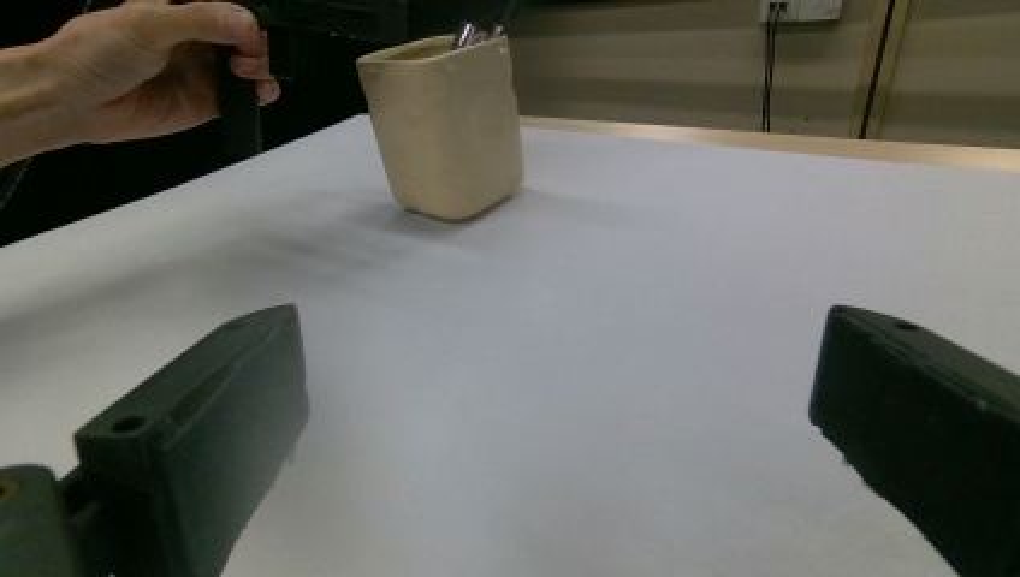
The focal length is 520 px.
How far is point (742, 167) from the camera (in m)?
0.373
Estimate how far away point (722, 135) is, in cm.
49.1
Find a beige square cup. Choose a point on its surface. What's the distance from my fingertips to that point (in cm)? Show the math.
Where the fingertips would meet: pixel (550, 318), depth ≈ 11.2 cm
Beige square cup: pixel (436, 90), depth ≈ 30.9 cm
Ahead = object depth − fingertip depth = 30.9 − 11.2 = 19.7 cm
Right of the fingertips ≈ -5.2 cm
Down from the fingertips ≈ -12.4 cm
Total distance = √(ahead² + right² + down²) = √(19.7² + (-5.2)² + (-12.4)²) = 23.9 cm
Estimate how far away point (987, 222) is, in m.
0.271
